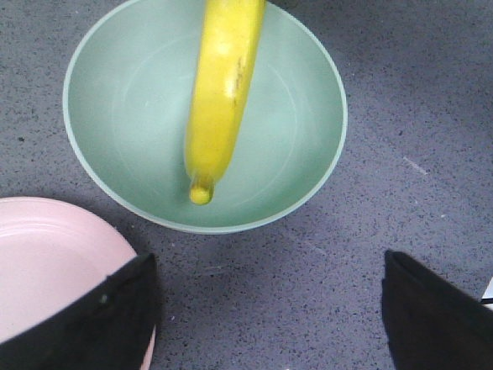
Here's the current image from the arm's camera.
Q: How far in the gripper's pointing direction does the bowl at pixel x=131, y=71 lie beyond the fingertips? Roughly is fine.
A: 10 in
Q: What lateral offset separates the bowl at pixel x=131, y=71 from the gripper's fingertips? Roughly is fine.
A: Left: 4 in
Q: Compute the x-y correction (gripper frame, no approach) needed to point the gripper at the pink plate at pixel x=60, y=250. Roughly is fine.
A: Left: 6 in and down: 3 in
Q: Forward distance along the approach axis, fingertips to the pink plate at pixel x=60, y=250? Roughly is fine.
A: 7 in
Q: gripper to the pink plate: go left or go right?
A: Left
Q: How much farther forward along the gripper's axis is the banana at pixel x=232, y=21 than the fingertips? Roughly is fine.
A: 9 in
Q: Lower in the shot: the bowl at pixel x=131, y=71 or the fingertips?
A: The fingertips
